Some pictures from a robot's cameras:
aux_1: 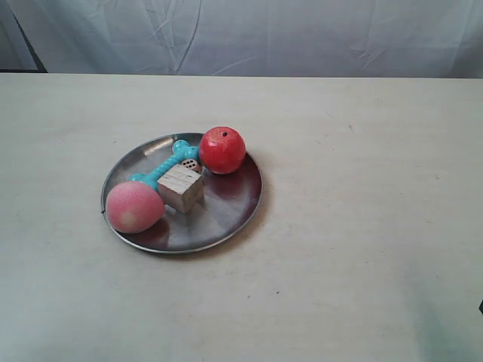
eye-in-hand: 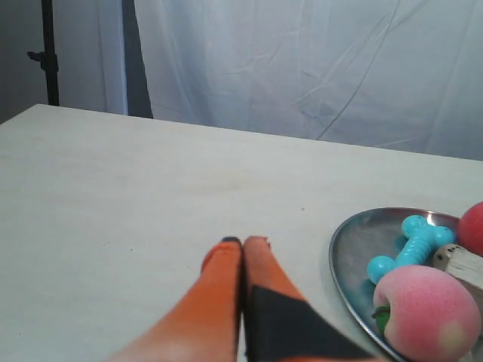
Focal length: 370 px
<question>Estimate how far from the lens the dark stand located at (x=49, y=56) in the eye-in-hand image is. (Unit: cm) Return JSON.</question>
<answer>{"answer_cm": 75.4}</answer>
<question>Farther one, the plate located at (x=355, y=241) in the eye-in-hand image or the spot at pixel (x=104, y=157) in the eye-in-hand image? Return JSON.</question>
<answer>{"answer": "spot at pixel (x=104, y=157) in the eye-in-hand image"}</answer>
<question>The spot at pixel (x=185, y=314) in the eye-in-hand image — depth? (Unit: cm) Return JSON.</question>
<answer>{"answer_cm": 7.4}</answer>
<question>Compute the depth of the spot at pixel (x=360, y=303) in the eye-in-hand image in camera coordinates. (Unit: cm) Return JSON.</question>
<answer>{"answer_cm": 36.2}</answer>
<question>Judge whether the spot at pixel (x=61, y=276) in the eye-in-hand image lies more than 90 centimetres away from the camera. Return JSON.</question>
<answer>{"answer": false}</answer>
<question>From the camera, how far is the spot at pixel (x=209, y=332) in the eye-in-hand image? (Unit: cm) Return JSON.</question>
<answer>{"answer_cm": 6.7}</answer>
